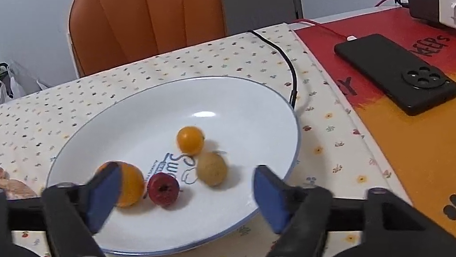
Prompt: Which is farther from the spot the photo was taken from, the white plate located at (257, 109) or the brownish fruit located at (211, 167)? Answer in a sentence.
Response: Of the white plate located at (257, 109) and the brownish fruit located at (211, 167), the more remote from the camera is the white plate.

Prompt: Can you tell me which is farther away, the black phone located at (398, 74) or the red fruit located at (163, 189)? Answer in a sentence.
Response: Seen from the camera, of the black phone located at (398, 74) and the red fruit located at (163, 189) the further one is the black phone.

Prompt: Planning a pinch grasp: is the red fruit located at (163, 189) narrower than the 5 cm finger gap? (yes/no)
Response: Yes

